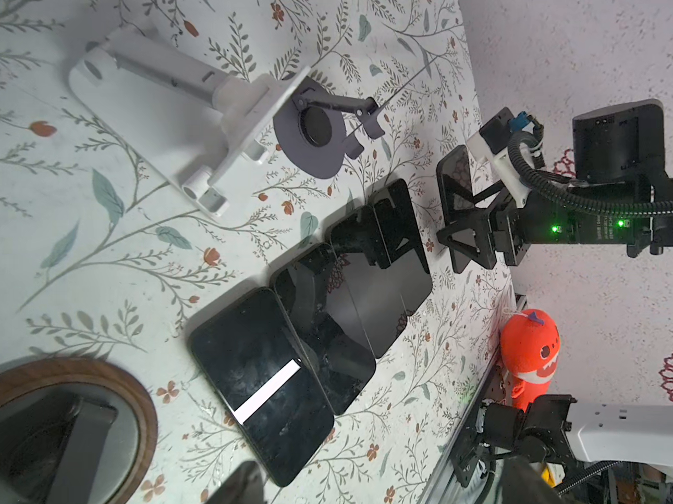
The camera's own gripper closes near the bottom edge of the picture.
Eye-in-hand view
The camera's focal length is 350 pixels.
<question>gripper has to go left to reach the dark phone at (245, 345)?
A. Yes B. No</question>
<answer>A</answer>
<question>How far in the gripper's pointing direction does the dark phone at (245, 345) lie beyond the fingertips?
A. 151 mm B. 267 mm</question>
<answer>A</answer>
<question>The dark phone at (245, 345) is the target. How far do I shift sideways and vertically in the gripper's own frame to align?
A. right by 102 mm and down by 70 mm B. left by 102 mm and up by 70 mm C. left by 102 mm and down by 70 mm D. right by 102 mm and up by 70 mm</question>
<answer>C</answer>
